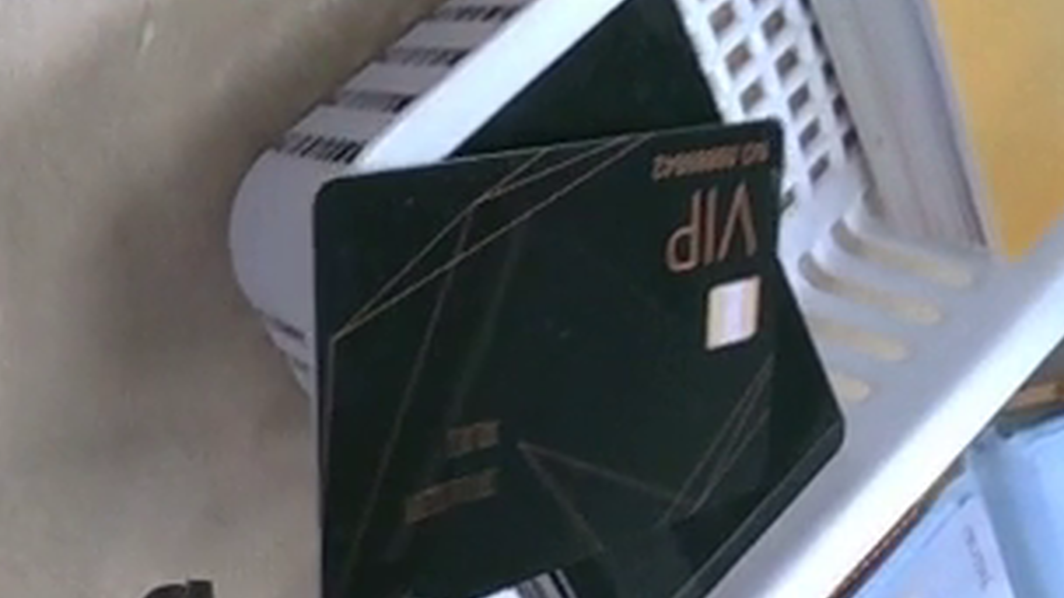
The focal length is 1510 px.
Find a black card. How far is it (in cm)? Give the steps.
Location: (551, 281)
Edges: (534, 153), (565, 561)
Size in pixels = sqrt((565 - 534)**2 + (561 - 153)**2) = 409 px
Physical size ~ 5.3 cm
Distance from the camera = focal length * physical size / size in pixels = 1510 * 5.3 / 409 = 19.6 cm
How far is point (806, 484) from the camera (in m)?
0.229
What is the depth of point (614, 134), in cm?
19.0
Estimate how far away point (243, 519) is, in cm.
21.3
